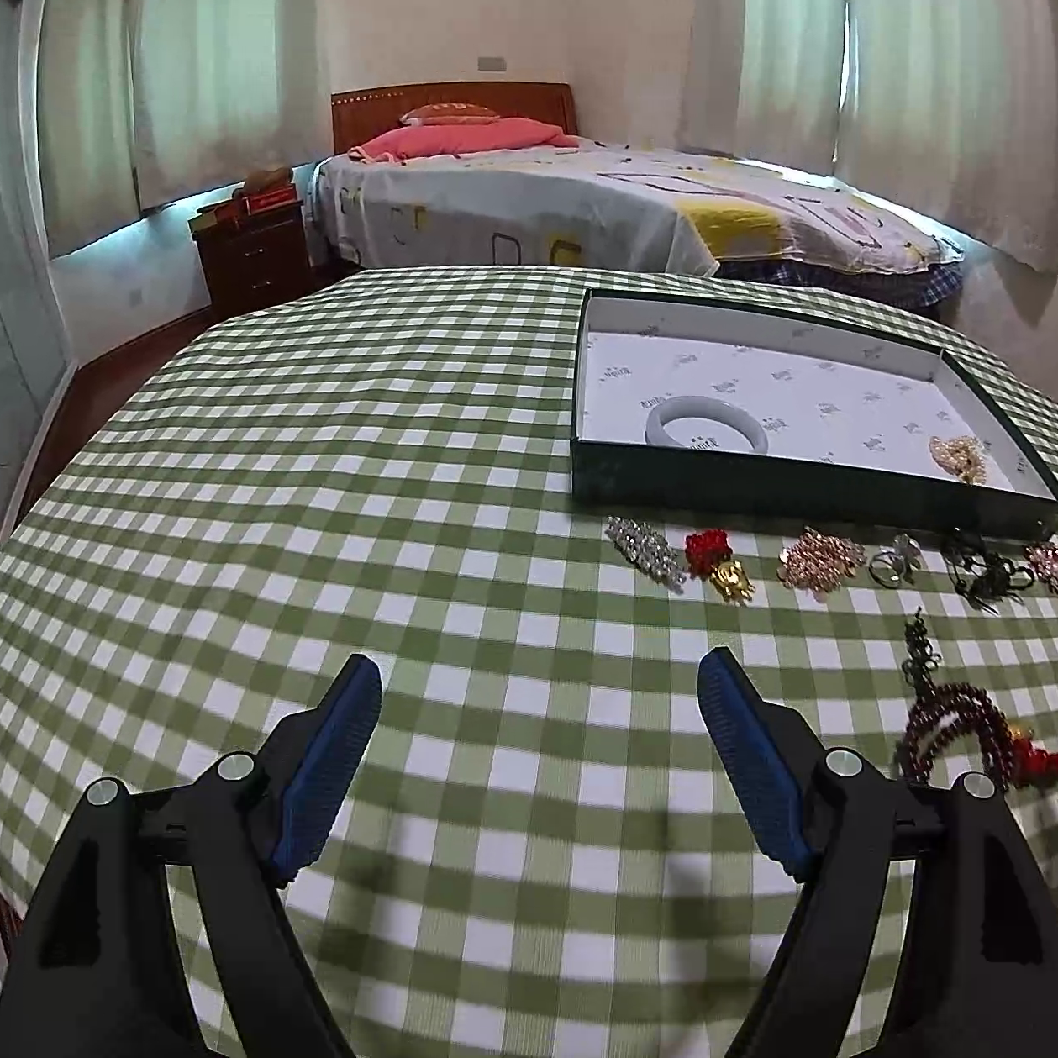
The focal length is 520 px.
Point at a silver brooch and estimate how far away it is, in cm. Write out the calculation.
Position in the image: (639, 544)
Edges: (606, 521), (685, 576)
Size in pixels = √((685 - 606)² + (576 - 521)²) = 96 px
True size ≈ 4.3 cm
Depth = focal length × true size / size in pixels = 520 × 4.3 / 96 = 23.3 cm
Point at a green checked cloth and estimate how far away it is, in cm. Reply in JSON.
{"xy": [540, 874], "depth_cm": 12.8}
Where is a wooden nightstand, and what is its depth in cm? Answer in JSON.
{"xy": [255, 259], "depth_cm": 162.0}
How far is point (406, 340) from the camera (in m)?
0.38
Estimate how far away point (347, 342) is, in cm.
39.0
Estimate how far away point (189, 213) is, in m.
1.54
